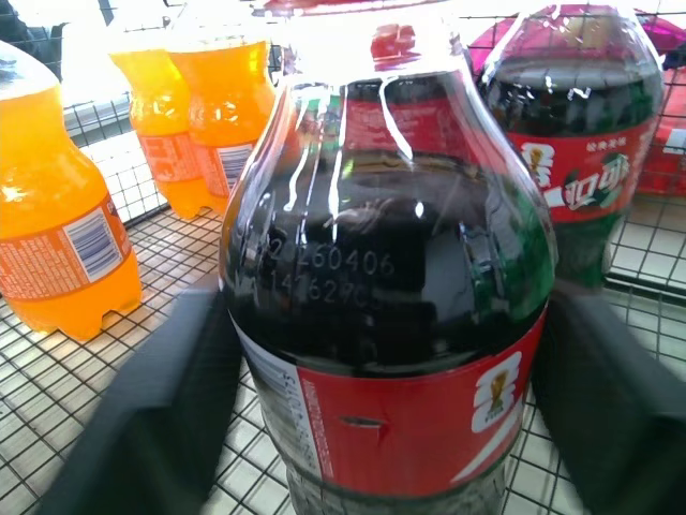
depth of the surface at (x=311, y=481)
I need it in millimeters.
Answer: Roughly 81 mm from the viewpoint.
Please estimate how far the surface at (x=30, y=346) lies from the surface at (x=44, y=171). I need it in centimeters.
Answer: About 10.4 cm apart.
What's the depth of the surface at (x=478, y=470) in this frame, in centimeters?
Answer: 7.7 cm.
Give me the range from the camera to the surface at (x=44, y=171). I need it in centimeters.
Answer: Roughly 19.1 cm.
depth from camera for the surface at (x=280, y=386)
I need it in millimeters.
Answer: Roughly 67 mm.
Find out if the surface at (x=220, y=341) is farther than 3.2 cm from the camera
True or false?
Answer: true
